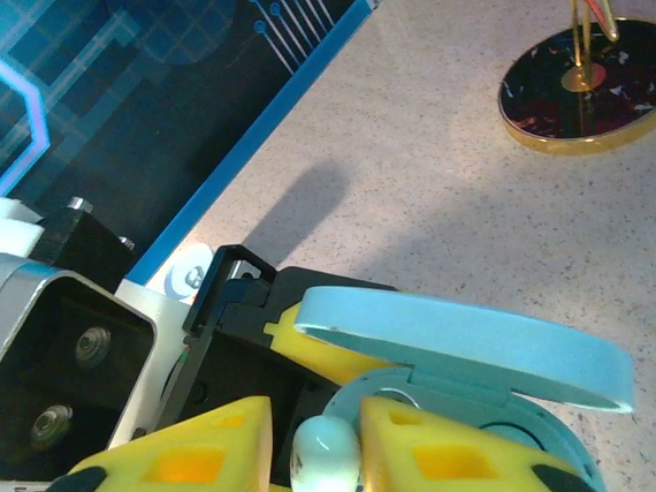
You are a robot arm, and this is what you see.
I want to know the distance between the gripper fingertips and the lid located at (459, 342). 0.041 meters
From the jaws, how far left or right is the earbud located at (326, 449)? Right 0.002 meters
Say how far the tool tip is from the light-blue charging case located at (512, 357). 0.045 meters
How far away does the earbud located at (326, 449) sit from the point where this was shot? 0.090 meters
